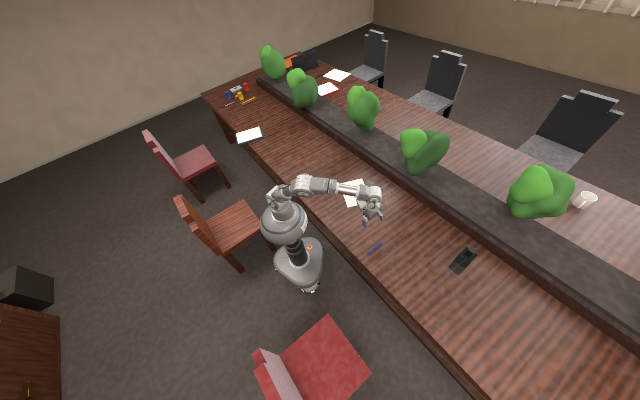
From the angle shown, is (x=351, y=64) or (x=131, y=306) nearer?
(x=131, y=306)

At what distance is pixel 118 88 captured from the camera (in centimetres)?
417.7

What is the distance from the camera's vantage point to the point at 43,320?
2.229 metres

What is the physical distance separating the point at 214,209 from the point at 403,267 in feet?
7.947

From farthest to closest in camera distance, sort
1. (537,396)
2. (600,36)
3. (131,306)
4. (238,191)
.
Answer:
(600,36)
(238,191)
(131,306)
(537,396)

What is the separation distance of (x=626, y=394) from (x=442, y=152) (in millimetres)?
1433

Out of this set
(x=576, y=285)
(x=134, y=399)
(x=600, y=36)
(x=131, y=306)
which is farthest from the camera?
(x=600, y=36)

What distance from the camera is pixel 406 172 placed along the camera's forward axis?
6.209 feet

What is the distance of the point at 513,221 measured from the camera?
1.539 meters

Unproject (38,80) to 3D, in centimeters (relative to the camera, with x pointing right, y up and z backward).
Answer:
(-418.5, 177.7, -358.0)

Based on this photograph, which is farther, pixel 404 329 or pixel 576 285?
pixel 404 329

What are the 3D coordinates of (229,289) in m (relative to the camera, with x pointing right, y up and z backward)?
(-0.901, -0.891, -2.398)

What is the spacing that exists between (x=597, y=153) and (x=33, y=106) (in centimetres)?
784.4

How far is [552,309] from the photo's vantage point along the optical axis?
52.23 inches

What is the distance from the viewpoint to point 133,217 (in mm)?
3129

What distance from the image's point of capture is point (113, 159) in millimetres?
3958

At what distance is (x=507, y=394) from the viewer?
1139 millimetres

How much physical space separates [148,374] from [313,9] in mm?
6767

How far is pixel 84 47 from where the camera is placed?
144.18 inches

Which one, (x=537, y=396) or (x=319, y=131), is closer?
(x=537, y=396)

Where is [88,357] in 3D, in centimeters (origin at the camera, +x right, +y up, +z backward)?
(-208.0, -141.5, -216.4)

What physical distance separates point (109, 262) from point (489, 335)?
362.1 centimetres

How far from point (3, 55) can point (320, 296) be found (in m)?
5.260
